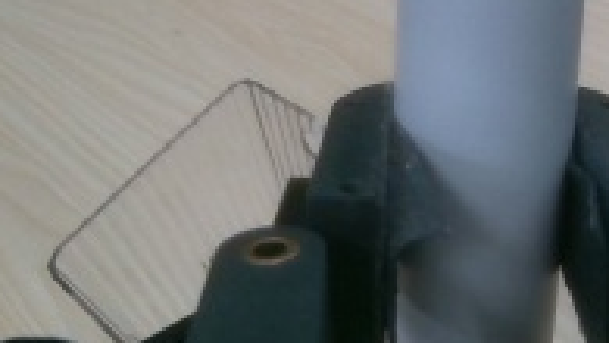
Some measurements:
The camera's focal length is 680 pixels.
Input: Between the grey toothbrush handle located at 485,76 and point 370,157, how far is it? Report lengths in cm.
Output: 1.7 cm
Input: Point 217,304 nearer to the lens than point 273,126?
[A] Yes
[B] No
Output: [A] Yes
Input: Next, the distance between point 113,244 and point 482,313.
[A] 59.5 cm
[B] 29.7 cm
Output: [B] 29.7 cm
